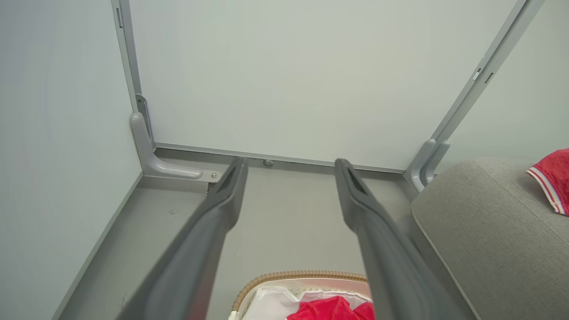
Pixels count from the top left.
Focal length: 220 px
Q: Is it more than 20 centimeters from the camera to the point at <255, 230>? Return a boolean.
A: True
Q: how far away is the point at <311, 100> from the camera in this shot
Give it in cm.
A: 63.8
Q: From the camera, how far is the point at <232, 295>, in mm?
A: 458
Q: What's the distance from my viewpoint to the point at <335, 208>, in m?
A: 0.717
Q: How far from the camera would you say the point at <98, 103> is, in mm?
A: 363
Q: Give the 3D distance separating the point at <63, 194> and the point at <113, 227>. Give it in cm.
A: 26.1
